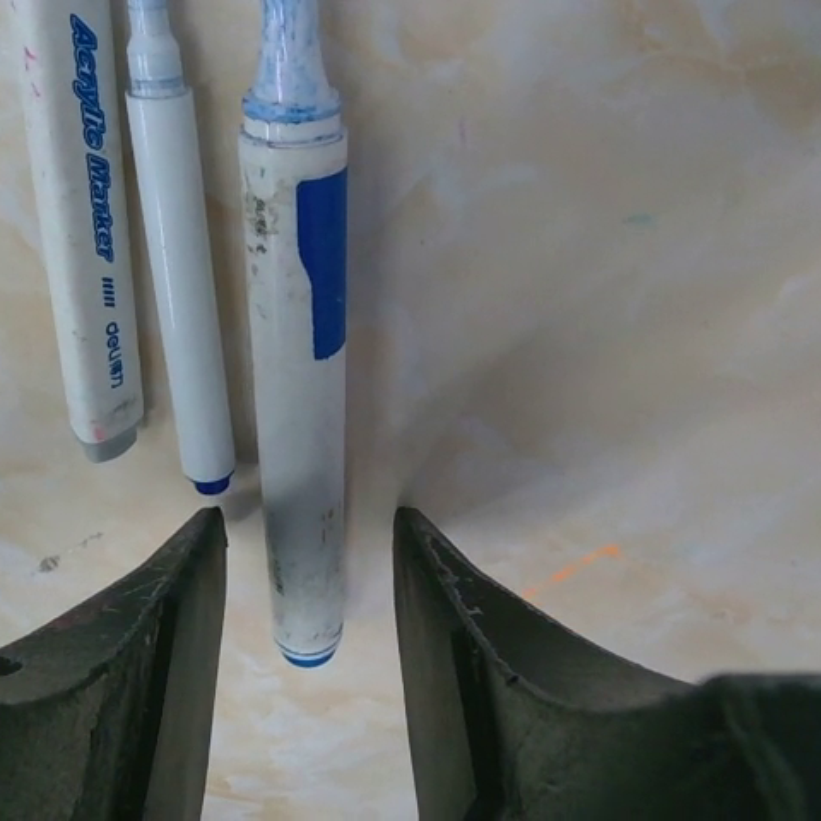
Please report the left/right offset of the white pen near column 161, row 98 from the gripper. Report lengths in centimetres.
left 1.8
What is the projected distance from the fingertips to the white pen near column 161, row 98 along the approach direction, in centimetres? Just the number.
1.3
